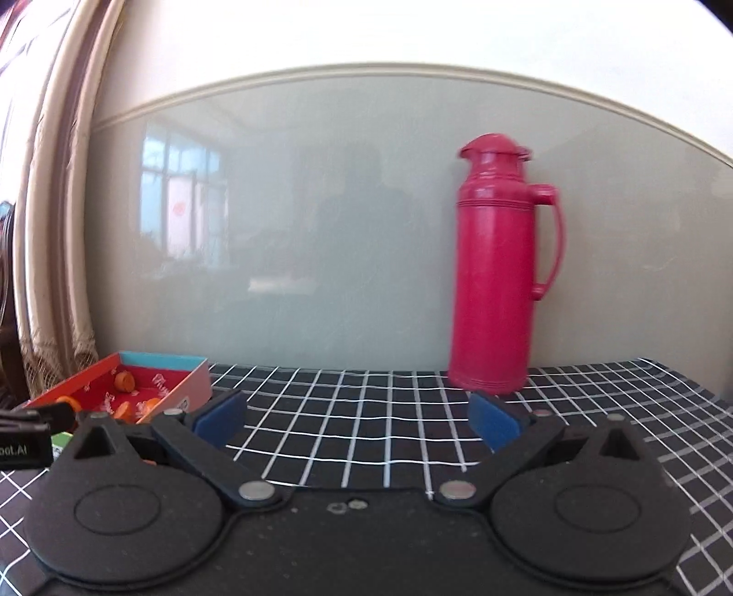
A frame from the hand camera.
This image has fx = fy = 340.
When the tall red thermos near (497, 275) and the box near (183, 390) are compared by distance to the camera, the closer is the box.
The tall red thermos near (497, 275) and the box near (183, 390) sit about 16.9 in from each other.
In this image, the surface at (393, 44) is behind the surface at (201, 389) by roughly 3.7 in.
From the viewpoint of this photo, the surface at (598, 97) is 18.3 in away.
